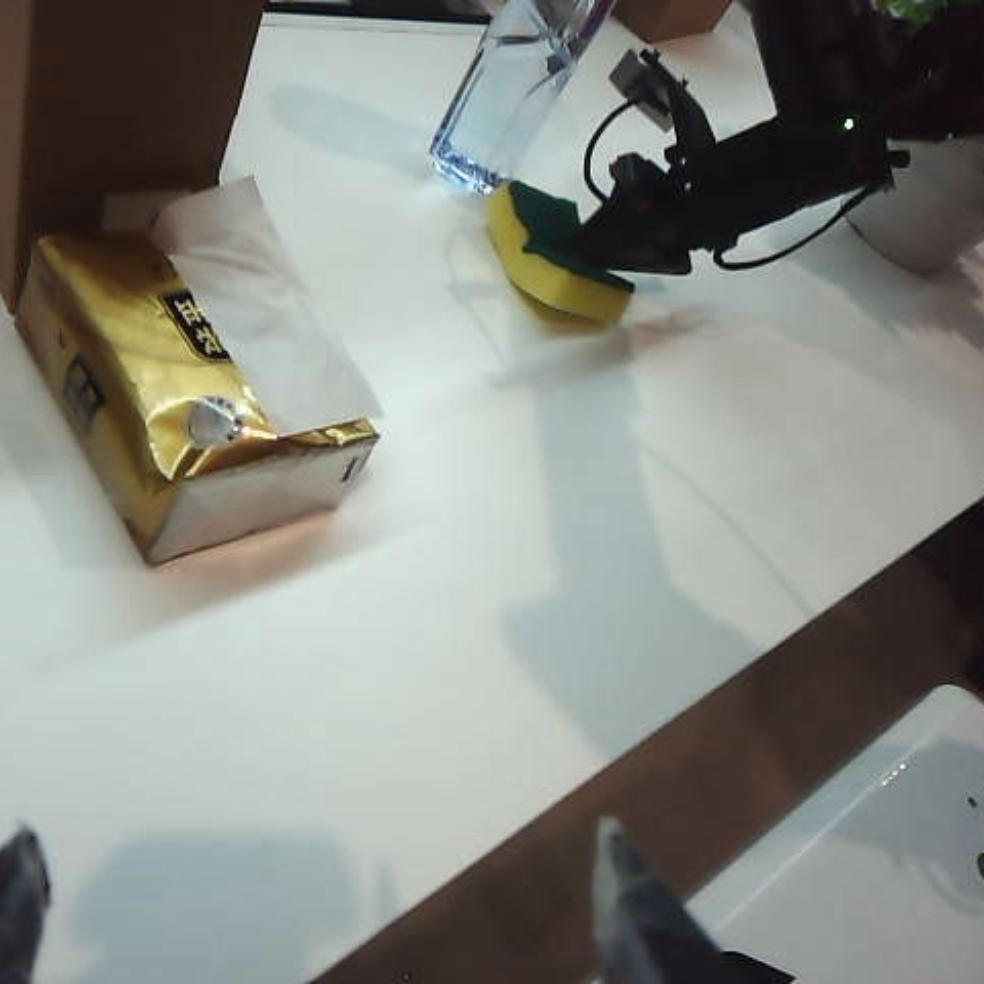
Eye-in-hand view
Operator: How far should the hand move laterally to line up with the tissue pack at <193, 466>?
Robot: For the tissue pack at <193, 466>: 74 mm left.
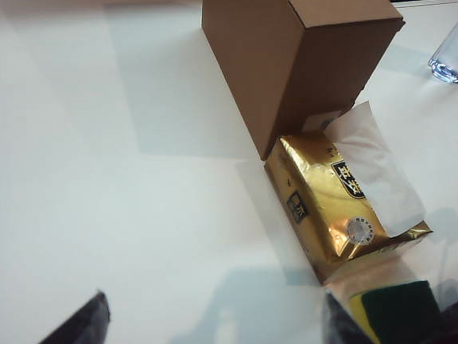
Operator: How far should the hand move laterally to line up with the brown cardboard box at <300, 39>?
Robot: For the brown cardboard box at <300, 39>: 45 mm right.
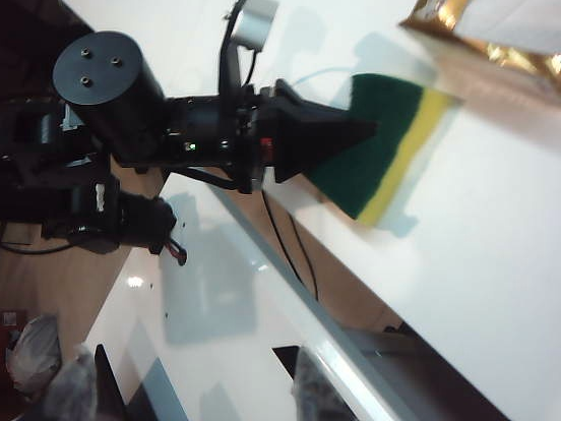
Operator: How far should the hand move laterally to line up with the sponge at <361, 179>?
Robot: For the sponge at <361, 179>: 94 mm right.
